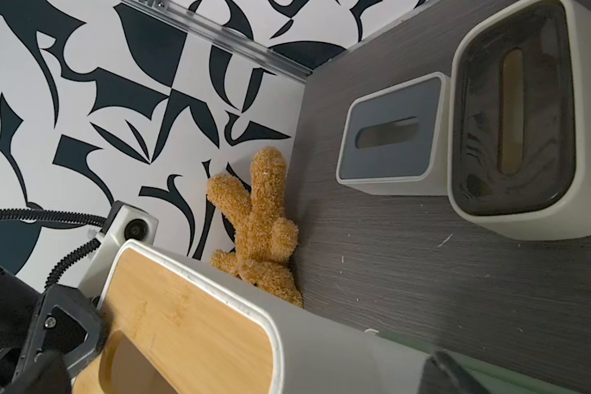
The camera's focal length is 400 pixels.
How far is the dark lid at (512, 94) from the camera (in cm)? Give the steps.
Actual span ≈ 18.1 cm
Opposite edges: (512, 14), (512, 213)
Span in pixels = 213 - 14 = 199 px
Depth = focal length * actual span / span in pixels = 400 * 18.1 / 199 = 36.4 cm
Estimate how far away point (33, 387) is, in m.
0.08
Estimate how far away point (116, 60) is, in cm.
82.8
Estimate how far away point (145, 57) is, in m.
0.85
